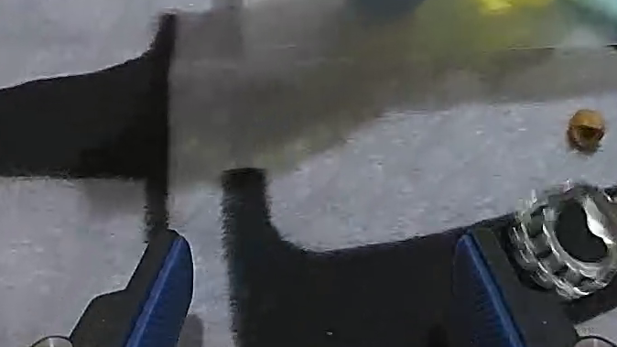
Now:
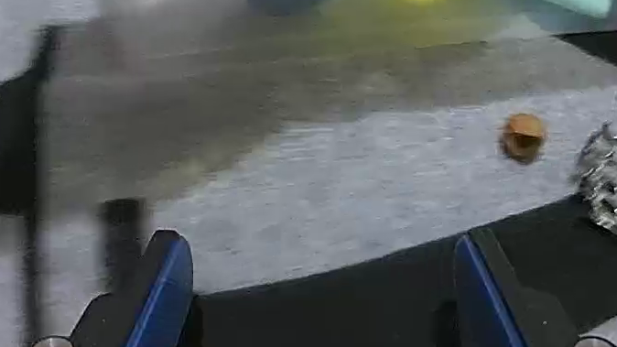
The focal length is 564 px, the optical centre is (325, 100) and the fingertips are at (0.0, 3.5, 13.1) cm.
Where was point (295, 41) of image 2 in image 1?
[390, 40]
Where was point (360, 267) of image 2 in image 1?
[448, 234]
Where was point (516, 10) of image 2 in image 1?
[578, 22]
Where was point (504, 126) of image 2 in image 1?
[570, 120]
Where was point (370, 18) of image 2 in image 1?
[453, 23]
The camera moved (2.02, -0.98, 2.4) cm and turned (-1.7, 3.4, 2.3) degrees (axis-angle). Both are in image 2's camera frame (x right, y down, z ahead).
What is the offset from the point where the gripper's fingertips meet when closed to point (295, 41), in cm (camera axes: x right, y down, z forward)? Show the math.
Match in image 1: (390, 40)
Lens distortion: small
With the camera's turn undone = (390, 40) rotated by (1.7, -3.4, -2.3) degrees = (354, 21)
Shift in x = 354 - 295 = 59 px
Pixels from centre = 354 - 325 = 29 px
Depth = (focal length * move right - pixels from centre * move ahead) / shift = (564 * 2.02 - 29 * 2.4) / 59 = (1139.28 - 69.6) / 59 = 1069.68 / 59 = 18.1 cm
Right of the camera = (x - centre x) * depth / focal length = (295 - 325) * 18.1 / 564 = -1.0 cm
Down from the camera = (y - centre y) * depth / focal length = (41 - 100) * 18.1 / 564 = -1.9 cm
Offset = (right, down, depth) - fingertips = (-1.0, -1.9, 18.1) - (0.0, 3.5, 13.1) = (-1.0, -5.4, 5.0) cm
Between the fingers? no
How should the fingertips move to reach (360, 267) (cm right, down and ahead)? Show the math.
Match in image 1: (448, 234)
Lens distortion: too large to triangulate
Depth ≈ 14.3 cm
Right of the camera ≈ 0.9 cm
Down from the camera ≈ 4.4 cm
Offset = (right, down, depth) - fingertips = (0.9, 4.4, 14.3) - (0.0, 3.5, 13.1) = (0.9, 0.9, 1.2) cm
Between the fingers? maybe
